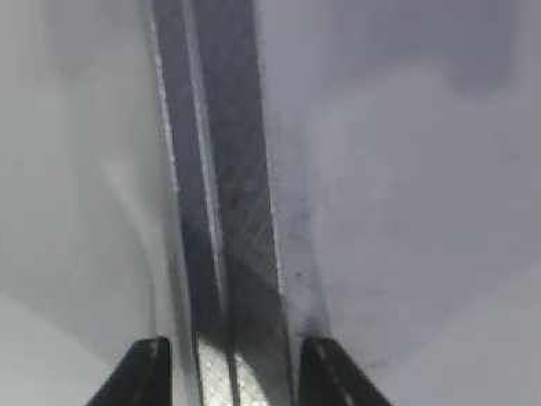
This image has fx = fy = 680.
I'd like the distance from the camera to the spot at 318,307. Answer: 12.5 cm
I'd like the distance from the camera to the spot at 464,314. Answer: 13.2 cm
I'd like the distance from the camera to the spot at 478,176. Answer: 12.6 cm
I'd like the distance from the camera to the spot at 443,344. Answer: 13.3 cm
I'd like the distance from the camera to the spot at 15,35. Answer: 10.9 cm
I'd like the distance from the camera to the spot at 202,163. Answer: 11.4 cm
